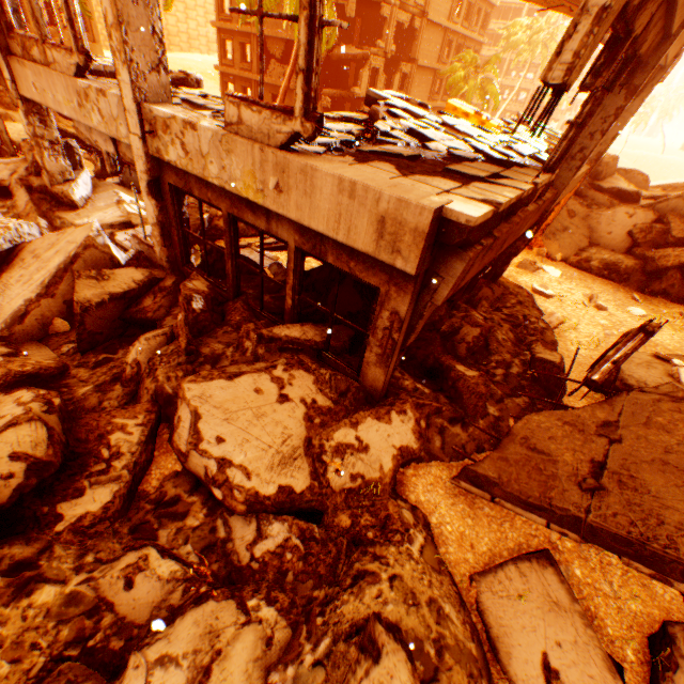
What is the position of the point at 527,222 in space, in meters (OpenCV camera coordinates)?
(3.18, -2.04, 5.86)

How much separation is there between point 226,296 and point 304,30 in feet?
13.1

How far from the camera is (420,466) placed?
4.59 meters

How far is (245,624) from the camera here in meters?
2.78

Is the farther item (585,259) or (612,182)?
(612,182)

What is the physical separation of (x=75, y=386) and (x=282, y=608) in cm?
421

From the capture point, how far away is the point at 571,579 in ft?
12.1

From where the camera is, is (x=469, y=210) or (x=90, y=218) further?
(x=90, y=218)

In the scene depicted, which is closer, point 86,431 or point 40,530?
point 40,530

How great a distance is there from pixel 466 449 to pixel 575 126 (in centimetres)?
484

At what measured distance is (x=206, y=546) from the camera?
3453 millimetres

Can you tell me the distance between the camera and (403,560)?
3350mm

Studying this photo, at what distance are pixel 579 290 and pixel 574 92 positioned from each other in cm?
6275

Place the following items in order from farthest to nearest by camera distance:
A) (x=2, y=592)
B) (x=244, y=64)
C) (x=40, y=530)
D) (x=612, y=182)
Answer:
(x=244, y=64), (x=612, y=182), (x=40, y=530), (x=2, y=592)

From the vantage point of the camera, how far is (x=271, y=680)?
2.64 meters

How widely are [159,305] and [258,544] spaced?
440cm

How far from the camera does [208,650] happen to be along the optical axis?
2.57 meters

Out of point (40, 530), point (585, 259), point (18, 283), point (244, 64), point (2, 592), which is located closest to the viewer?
point (2, 592)

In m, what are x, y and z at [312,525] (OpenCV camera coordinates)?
(-0.29, 1.83, 3.41)

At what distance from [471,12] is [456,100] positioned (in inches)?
1380

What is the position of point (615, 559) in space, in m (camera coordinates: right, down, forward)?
(3.20, 2.55, 4.01)

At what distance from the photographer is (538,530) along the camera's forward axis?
159 inches

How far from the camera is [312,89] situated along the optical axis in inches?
135
